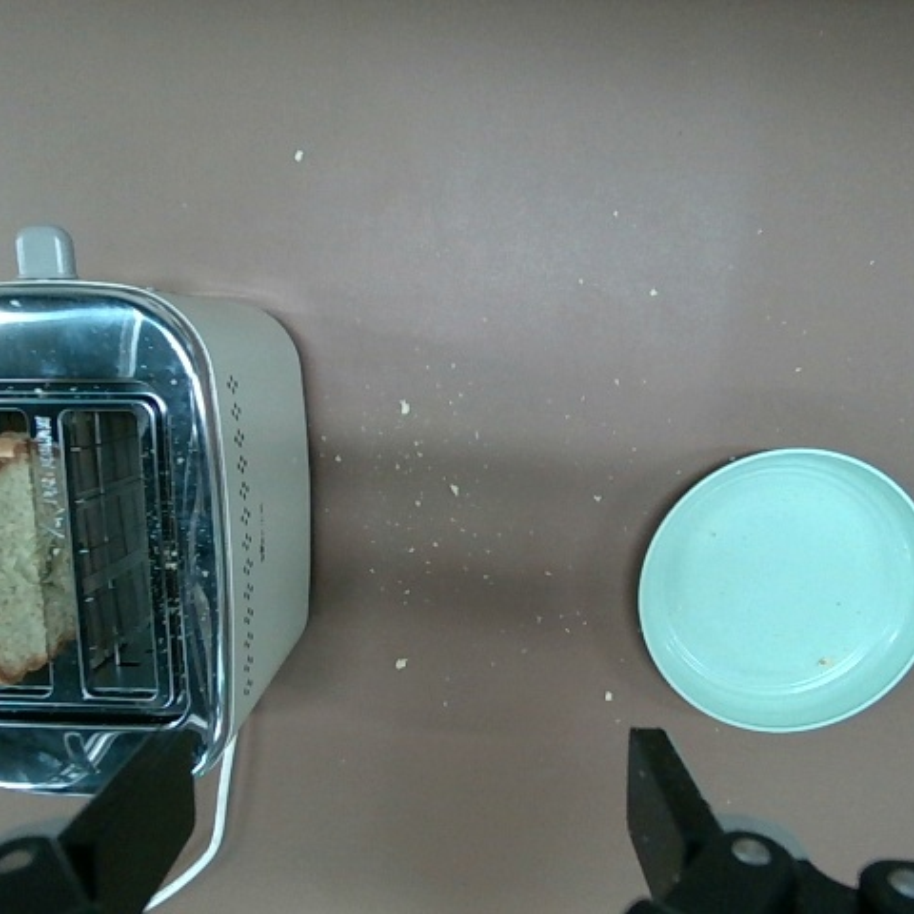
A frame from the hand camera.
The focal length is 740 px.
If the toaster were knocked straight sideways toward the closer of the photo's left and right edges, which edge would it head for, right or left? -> Left
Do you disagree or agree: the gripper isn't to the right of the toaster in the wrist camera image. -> Disagree
